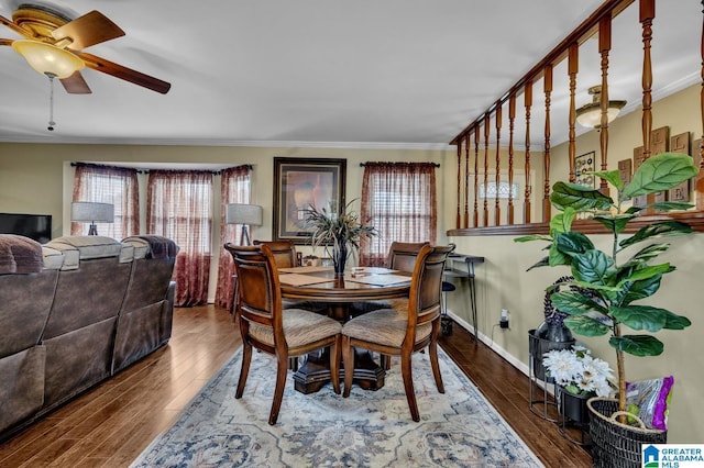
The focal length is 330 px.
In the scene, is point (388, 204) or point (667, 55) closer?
point (667, 55)

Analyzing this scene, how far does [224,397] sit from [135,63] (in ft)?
8.84

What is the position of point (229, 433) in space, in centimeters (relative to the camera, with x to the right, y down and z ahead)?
(-67, 109, 179)

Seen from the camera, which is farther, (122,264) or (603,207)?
(122,264)

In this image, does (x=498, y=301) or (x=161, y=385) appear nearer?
(x=161, y=385)

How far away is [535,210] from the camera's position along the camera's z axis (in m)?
5.09

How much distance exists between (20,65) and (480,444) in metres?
4.32

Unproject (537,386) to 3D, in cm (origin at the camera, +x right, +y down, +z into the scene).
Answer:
(138, 113, 245)

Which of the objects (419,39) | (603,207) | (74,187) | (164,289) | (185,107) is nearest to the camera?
(603,207)

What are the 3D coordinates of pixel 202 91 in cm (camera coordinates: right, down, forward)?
(-144, -138, 319)

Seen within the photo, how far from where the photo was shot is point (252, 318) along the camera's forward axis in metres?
2.02

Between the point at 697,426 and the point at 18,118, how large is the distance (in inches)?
252

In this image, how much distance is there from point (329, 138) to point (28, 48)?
318 centimetres

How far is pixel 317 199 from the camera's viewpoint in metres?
4.83

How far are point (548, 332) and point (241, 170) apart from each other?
4.39 metres

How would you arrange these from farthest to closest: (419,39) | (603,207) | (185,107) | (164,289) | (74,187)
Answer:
1. (74,187)
2. (185,107)
3. (164,289)
4. (419,39)
5. (603,207)

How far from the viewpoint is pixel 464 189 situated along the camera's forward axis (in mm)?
4773

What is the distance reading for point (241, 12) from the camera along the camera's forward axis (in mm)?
2057

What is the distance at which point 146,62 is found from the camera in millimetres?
2664

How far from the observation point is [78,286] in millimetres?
2020

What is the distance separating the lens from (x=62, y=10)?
2.04 meters

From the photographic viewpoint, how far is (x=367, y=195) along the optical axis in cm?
479

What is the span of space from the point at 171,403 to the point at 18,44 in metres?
2.39
